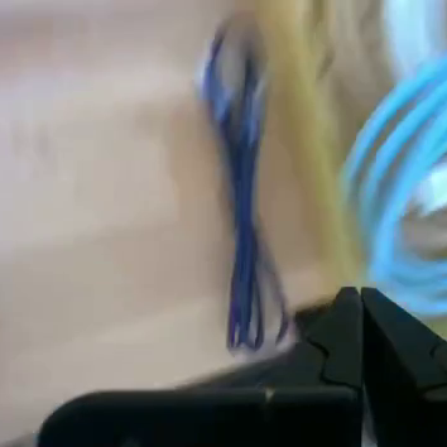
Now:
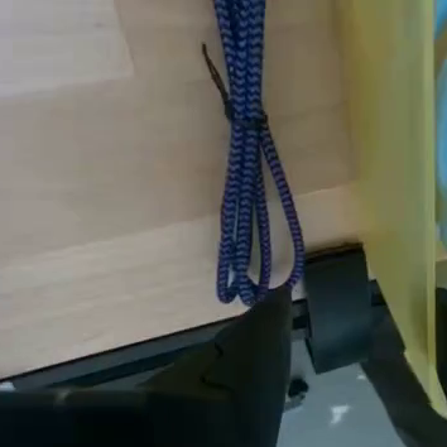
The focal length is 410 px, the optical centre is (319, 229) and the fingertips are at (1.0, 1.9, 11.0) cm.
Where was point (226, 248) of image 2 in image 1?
[232, 316]
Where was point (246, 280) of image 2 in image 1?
[246, 337]
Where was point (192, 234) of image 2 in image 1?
[208, 308]
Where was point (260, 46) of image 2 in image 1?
[251, 180]
